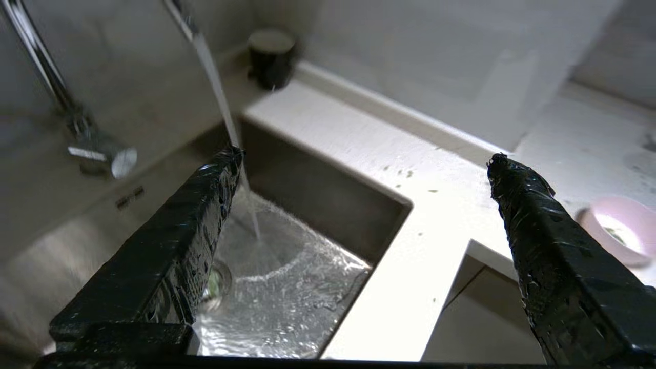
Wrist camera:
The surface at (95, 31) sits 48.0 cm from the camera.
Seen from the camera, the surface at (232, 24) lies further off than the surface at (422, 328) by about 28.0 cm.
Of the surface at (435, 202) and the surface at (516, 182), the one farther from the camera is the surface at (435, 202).
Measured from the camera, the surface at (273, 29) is 69.6 cm away.
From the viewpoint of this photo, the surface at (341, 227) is 67.4 cm away.
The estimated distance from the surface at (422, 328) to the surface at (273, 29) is 62.5 cm.
